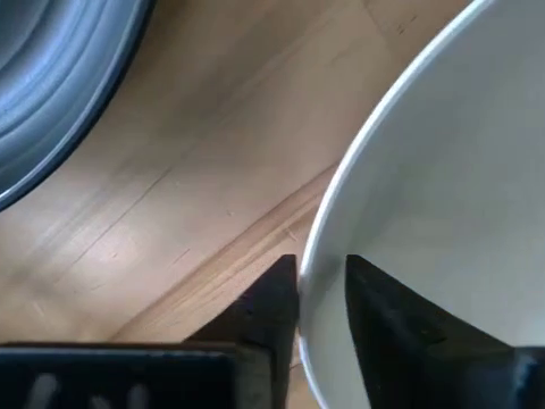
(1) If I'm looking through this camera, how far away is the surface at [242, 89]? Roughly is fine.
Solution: Approximately 4 inches.
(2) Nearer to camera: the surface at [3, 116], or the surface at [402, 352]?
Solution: The surface at [402, 352].
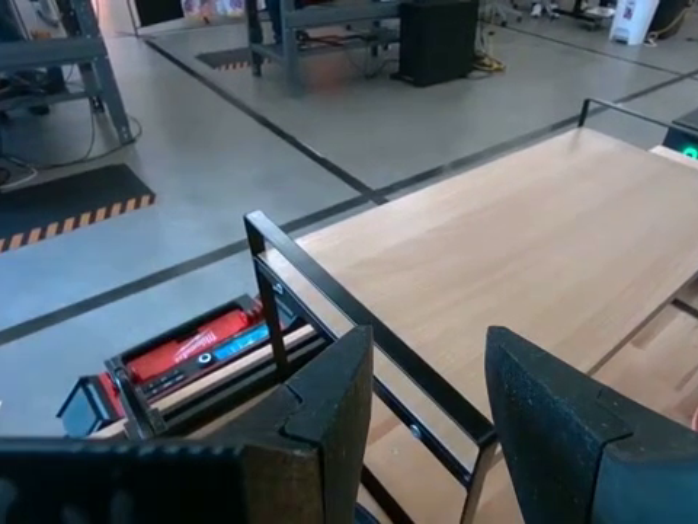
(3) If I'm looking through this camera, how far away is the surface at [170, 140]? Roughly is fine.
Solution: Approximately 117 inches.
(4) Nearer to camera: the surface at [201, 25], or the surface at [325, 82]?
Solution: The surface at [325, 82].
